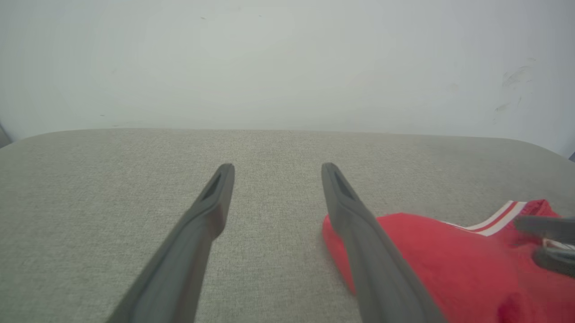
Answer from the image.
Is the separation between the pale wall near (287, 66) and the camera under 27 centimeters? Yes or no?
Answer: No
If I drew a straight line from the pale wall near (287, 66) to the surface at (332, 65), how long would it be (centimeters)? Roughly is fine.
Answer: Straight line: 11 centimeters.
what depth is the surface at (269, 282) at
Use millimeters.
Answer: The camera is 174 millimeters from the surface at (269, 282).
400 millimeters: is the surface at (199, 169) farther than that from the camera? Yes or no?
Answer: No
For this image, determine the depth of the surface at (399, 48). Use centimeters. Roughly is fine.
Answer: 52 centimeters.
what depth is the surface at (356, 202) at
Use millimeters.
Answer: Close to 81 millimeters.
